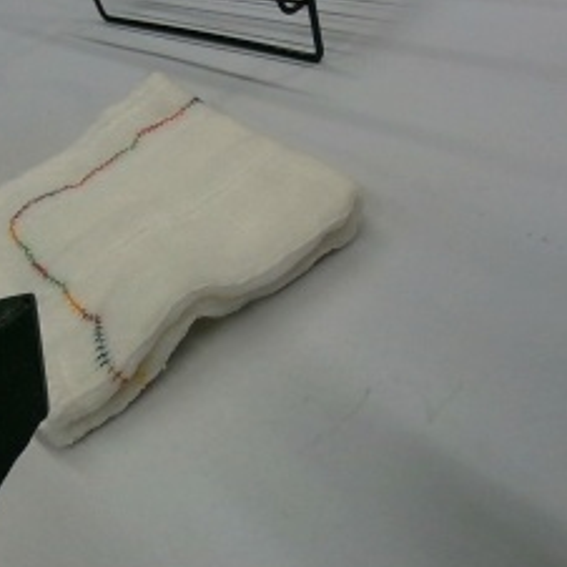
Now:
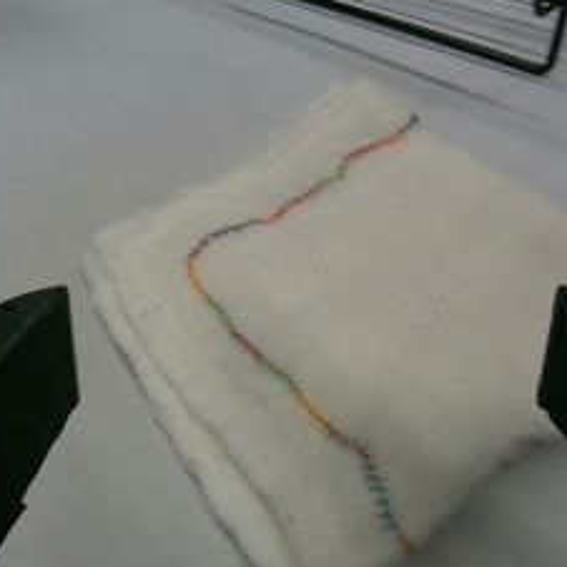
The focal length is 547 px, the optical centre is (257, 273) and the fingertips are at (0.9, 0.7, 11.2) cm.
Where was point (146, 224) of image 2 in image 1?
out of view
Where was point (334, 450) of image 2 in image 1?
[80, 322]
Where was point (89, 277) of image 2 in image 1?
out of view
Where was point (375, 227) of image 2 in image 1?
[152, 178]
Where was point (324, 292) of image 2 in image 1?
[102, 225]
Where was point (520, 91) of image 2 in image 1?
[299, 76]
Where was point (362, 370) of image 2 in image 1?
[112, 270]
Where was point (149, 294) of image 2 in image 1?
out of view
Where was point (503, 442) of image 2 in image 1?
[192, 298]
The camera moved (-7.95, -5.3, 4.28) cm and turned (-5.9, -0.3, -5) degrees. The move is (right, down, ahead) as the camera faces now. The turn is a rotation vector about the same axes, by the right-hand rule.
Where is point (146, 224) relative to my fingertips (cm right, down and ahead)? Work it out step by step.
Match in image 1: out of view, so can't triangulate
Depth by eye ≈ 21.4 cm
Right of the camera = (x - centre x) · depth / focal length = (146 - 257) · 21.4 / 547 = -4.3 cm
Down from the camera = (y - centre y) · depth / focal length = (224 - 273) · 21.4 / 547 = -1.9 cm
From the fingertips = (right, down, depth) - fingertips = (-4.3, -1.9, 21.4) - (0.9, 0.7, 11.2) = (-5.2, -2.6, 10.2) cm
Would closing now pinch that exact spot? no
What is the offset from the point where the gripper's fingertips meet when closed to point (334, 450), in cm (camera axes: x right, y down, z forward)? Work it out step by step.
Match in image 1: (80, 322)
Lens distortion: small
Without the rotation = (80, 322) rotated by (5.9, 0.3, 5) degrees = (82, 250)
Shift in x = 82 - 334 = -252 px
Pixels from centre = 82 - 257 = -175 px
Depth = (focal length · move right - pixels from centre · move ahead) / shift = (547 · (-7.95) - (-175) · 4.28) / (-252) = (-4348.65 - (-749)) / (-252) = -3599.65 / (-252) = 14.3 cm
Right of the camera = (x - centre x) · depth / focal length = (334 - 257) · 14.3 / 547 = 2.0 cm
Down from the camera = (y - centre y) · depth / focal length = (450 - 273) · 14.3 / 547 = 4.6 cm
From the fingertips = (right, down, depth) - fingertips = (2.0, 4.6, 14.3) - (0.9, 0.7, 11.2) = (1.1, 3.9, 3.1) cm
Would closing now pinch that exact spot? no
